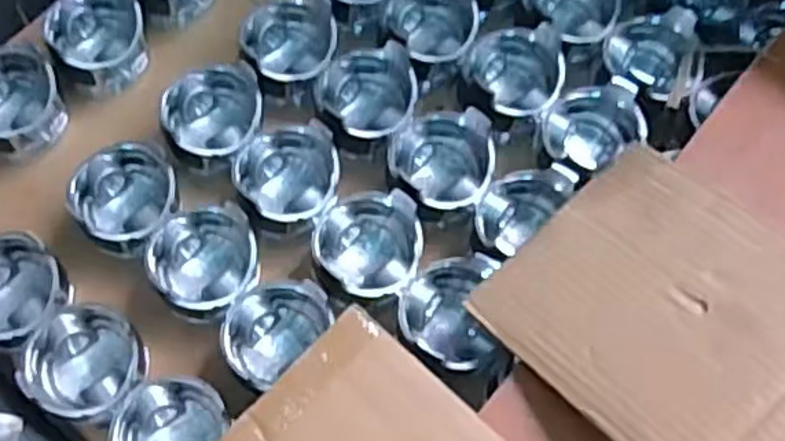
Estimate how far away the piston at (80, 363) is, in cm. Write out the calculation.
Edges: (122, 317), (40, 408)
Real size ≈ 9.5 cm
Size in the image = √((122 - 40)² + (408 - 317)²) = 122 px
Focal length ≈ 830 px
Depth = focal length · real size / size in the image = 830 · 9.5 / 122 = 64.6 cm
